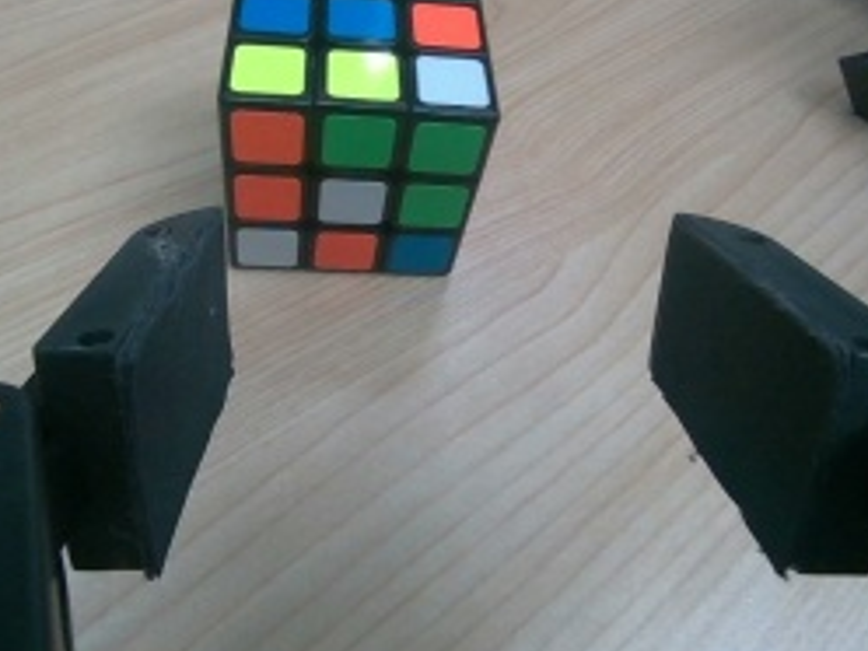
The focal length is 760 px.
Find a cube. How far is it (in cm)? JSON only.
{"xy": [351, 110], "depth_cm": 14.9}
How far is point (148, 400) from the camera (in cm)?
7.5
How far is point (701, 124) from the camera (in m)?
0.242
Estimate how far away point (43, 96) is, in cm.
21.9
